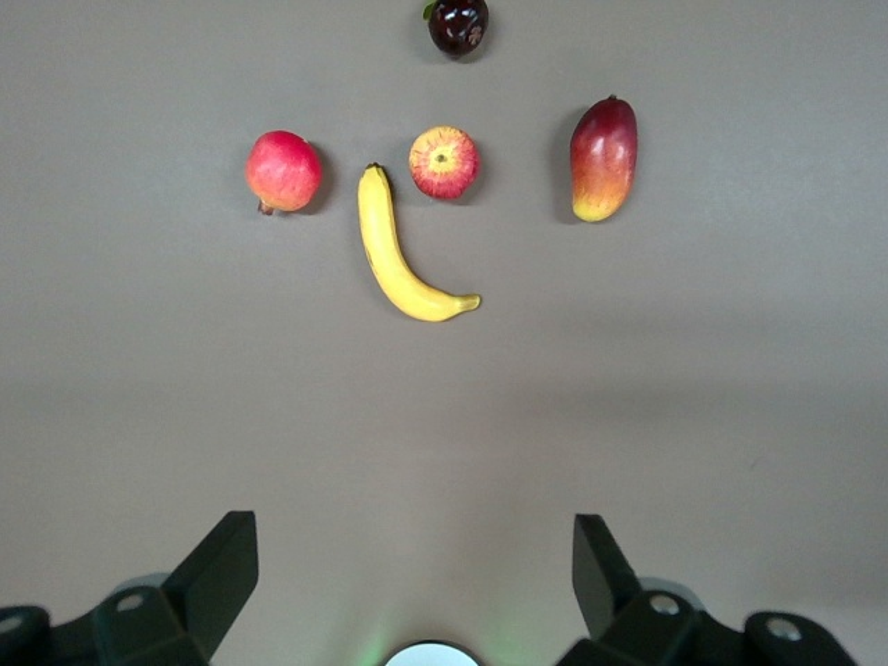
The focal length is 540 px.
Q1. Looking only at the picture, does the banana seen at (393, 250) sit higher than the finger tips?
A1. Yes.

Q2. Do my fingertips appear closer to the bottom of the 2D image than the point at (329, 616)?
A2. No.

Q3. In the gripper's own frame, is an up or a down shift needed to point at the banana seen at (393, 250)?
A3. Shift up.

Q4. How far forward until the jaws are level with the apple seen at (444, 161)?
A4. Looks like 38.8 cm.

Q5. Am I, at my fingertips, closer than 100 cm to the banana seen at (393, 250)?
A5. yes

